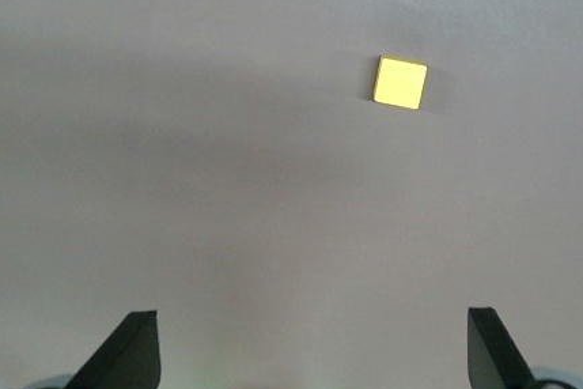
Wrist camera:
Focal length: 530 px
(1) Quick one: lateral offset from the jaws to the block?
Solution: 7.1 centimeters to the right
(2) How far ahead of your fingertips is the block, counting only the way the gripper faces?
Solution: 42.4 centimeters
